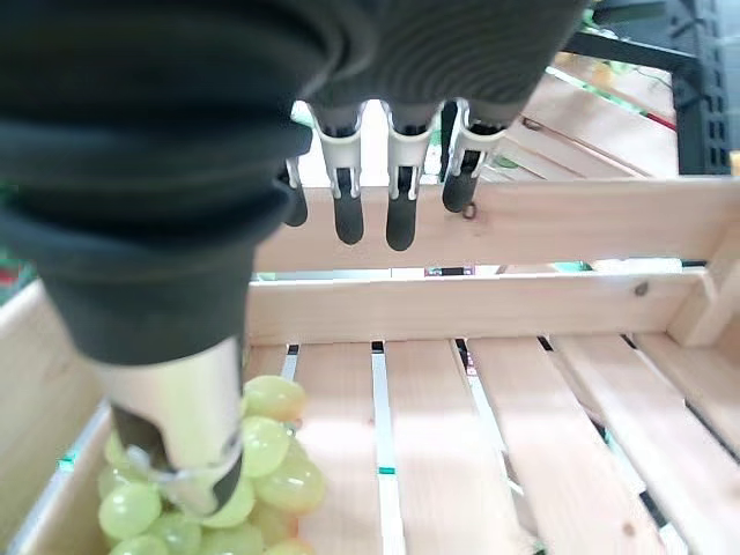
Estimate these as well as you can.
- Depth check: which is nearer the camera, the surface at x=620, y=290 or the surface at x=84, y=195?
= surface at x=84, y=195
- Straight-line distance, the surface at x=84, y=195 to the surface at x=251, y=309 in cm?
= 24.0
- How far does the surface at x=251, y=309 lie from the point of view of this shot in cm?
= 28.3
- Taking 50 centimetres as the threshold, is the surface at x=618, y=323 beyond it from the camera? Return a boolean.
= false
